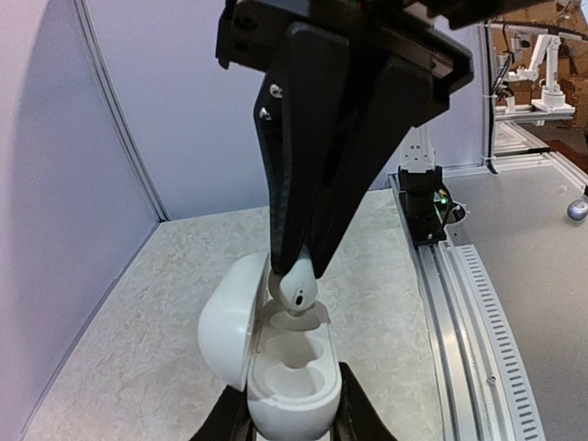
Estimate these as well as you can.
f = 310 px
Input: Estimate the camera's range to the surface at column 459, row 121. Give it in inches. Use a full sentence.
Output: The distance from the camera to the surface at column 459, row 121 is 28.1 in.
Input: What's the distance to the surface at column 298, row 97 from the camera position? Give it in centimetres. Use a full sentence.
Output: Seen from the camera, the surface at column 298, row 97 lies at a depth of 8.5 cm.
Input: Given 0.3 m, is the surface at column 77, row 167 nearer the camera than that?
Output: No
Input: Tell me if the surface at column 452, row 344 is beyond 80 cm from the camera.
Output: No
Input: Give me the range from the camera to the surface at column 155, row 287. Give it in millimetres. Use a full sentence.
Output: From where the picture was taken, the surface at column 155, row 287 is about 665 mm away.
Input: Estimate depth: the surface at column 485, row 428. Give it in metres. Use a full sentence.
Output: From where the picture was taken, the surface at column 485, row 428 is about 0.262 m away.
